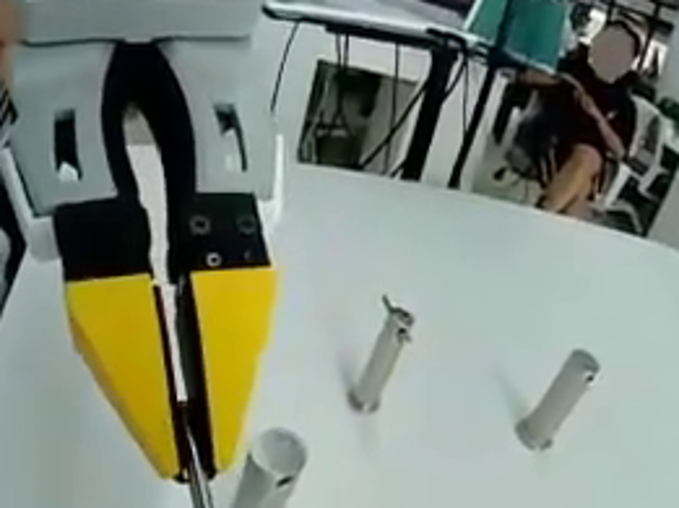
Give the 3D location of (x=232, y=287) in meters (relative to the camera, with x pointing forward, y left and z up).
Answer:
(0.136, 0.027, -0.008)

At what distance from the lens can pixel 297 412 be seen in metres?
0.281

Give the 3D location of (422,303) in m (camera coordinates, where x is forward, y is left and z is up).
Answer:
(0.415, -0.064, -0.036)

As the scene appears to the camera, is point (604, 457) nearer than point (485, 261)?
Yes

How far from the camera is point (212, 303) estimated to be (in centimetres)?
13.3

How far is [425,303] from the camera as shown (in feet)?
1.365

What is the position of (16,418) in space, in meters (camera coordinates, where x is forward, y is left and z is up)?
(0.218, 0.149, -0.076)

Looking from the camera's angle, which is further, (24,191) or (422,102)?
(422,102)

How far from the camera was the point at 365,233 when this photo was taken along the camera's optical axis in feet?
1.603

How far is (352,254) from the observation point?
45.0cm

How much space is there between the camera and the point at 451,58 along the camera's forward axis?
825 mm

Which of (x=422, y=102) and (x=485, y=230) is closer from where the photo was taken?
(x=485, y=230)

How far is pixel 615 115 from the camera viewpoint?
2.304 m

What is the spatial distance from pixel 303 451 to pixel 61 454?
0.385 feet

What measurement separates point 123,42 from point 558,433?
1.080 ft

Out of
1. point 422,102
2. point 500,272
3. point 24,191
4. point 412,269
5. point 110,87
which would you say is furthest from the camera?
point 422,102

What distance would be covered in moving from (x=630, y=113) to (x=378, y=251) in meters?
2.477

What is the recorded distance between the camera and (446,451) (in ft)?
0.946

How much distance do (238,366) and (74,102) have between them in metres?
0.083

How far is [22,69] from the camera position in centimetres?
12.9

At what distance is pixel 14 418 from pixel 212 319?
0.520 ft

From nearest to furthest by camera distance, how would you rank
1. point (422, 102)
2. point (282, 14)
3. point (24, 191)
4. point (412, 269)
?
point (24, 191) → point (412, 269) → point (282, 14) → point (422, 102)

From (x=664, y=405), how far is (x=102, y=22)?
0.482m
